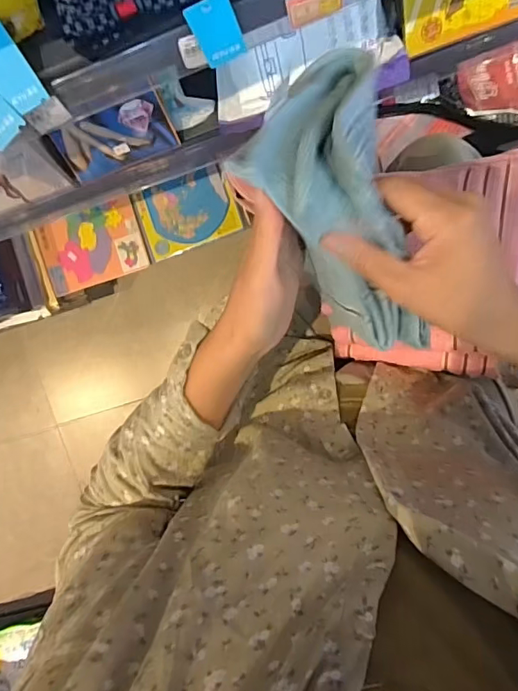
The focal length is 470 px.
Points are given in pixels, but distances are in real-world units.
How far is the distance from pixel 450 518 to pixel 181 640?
0.185m

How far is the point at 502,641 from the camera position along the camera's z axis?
23.7 cm

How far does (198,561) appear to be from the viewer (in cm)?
30.6

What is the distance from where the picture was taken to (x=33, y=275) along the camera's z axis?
106.4 cm

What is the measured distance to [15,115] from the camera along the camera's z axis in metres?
0.451

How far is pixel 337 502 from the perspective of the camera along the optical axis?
1.069 feet

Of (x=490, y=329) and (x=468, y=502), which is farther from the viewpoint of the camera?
(x=468, y=502)

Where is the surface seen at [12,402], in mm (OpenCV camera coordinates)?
(-770, 179, 1456)

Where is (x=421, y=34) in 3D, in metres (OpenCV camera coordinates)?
(0.218, -0.416, 0.624)

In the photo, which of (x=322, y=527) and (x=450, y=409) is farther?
(x=450, y=409)

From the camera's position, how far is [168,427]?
14.46 inches

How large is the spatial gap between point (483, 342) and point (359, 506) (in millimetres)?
136

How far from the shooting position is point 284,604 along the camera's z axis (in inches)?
10.26

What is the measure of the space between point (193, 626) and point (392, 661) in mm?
106

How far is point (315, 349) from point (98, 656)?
363 mm

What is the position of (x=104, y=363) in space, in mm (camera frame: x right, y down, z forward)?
(-458, 52, 1384)

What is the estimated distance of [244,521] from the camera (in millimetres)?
324

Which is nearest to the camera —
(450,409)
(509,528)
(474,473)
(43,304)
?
(509,528)

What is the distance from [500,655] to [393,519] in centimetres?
9.1

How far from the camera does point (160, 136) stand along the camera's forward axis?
0.672 meters

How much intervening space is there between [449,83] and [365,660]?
0.933m

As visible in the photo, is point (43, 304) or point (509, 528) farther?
point (43, 304)

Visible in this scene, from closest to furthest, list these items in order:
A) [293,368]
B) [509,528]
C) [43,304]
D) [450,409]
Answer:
[509,528], [450,409], [293,368], [43,304]
